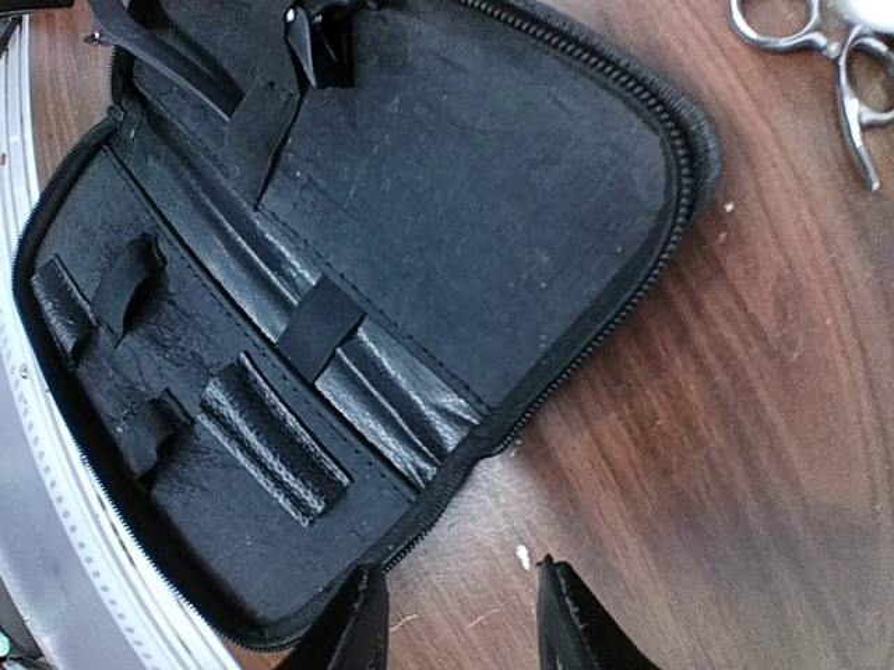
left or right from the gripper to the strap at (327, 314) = left
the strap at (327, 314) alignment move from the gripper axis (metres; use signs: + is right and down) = -0.037, -0.039
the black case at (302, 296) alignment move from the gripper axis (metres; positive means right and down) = -0.046, -0.043
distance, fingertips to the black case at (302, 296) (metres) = 0.089
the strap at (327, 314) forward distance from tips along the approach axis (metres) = 0.058
